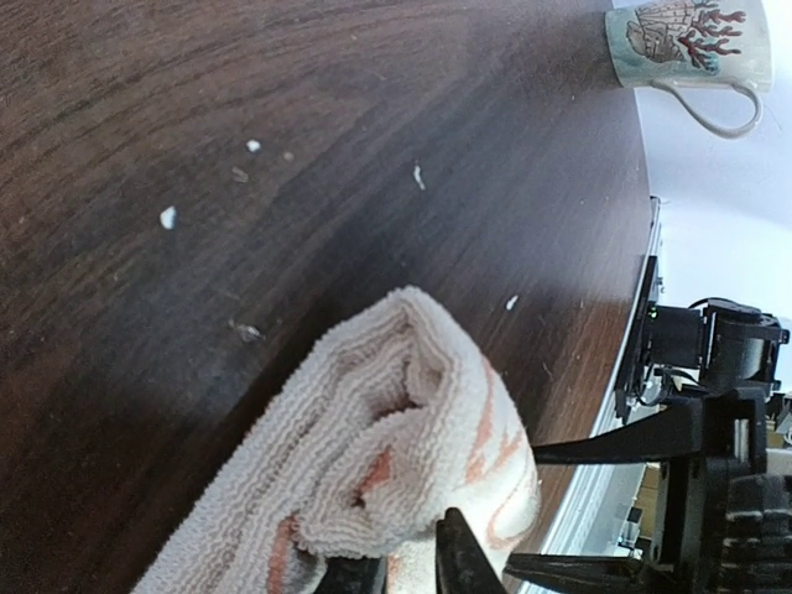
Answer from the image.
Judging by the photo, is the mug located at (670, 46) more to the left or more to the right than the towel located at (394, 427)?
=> Right.
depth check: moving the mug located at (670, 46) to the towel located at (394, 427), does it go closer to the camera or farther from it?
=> Closer.
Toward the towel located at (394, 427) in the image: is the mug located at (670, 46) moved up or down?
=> Down.
